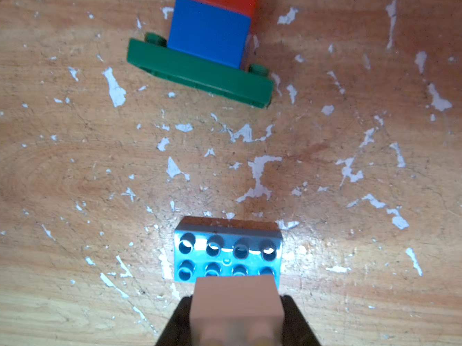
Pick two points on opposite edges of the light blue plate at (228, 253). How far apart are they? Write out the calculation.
Actual size: about 6.2 cm
Edges: (174, 249), (282, 252)
Size in pixels = sqrt((282 - 174)^2 + (252 - 249)^2) = 108 px
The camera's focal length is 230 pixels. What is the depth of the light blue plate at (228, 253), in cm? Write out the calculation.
Depth = focal length * actual size / size in pixels = 230 * 6.2 / 108 = 13.2 cm
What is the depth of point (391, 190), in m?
0.135
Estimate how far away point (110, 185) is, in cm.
14.5
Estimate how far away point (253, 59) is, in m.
0.127
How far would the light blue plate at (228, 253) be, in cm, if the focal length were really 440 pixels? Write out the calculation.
Depth = focal length * actual size / size in pixels = 440 * 6.2 / 108 = 25.3 cm
